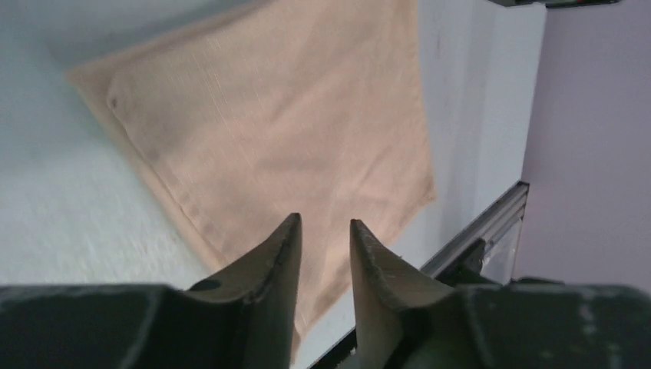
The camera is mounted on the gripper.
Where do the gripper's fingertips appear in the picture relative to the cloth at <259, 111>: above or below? below
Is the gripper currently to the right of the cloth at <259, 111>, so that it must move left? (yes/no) yes
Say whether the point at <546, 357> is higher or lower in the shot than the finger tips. lower
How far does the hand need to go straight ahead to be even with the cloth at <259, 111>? 8.8 cm
